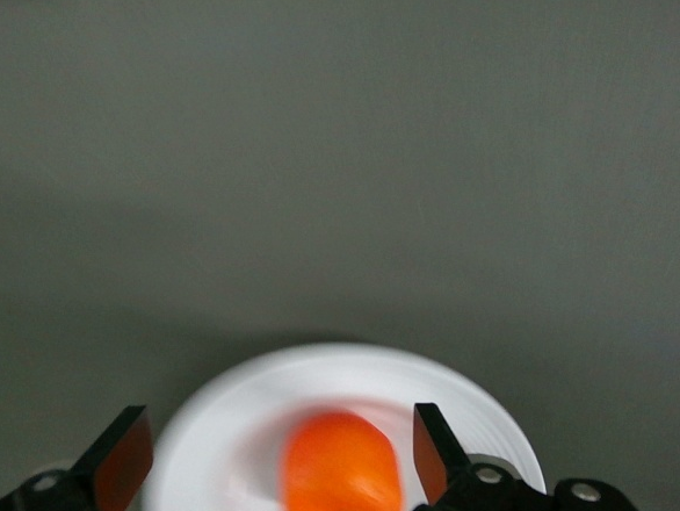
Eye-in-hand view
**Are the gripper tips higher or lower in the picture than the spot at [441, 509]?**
higher

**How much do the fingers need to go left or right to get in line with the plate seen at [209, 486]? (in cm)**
4.9cm to the left

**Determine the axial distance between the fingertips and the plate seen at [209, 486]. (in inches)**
approx. 3.4in

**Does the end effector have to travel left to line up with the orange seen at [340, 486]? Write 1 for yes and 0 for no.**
0

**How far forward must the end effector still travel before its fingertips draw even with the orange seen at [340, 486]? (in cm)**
approx. 4.6cm

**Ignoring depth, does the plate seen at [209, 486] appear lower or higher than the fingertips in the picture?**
lower

